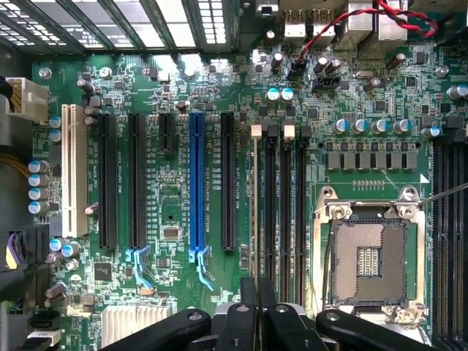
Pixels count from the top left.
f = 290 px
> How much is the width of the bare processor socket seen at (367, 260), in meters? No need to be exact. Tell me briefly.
Width-wise, the bare processor socket seen at (367, 260) comes in at 0.05 m.
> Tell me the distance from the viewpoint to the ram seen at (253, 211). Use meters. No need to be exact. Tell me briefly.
From the lens, the ram seen at (253, 211) is about 0.19 m away.
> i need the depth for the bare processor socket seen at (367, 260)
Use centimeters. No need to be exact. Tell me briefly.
The z-distance from the camera to the bare processor socket seen at (367, 260) is 19 cm.
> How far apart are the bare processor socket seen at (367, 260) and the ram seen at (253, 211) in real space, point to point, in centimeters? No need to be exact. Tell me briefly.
The bare processor socket seen at (367, 260) and the ram seen at (253, 211) are 8 cm apart.
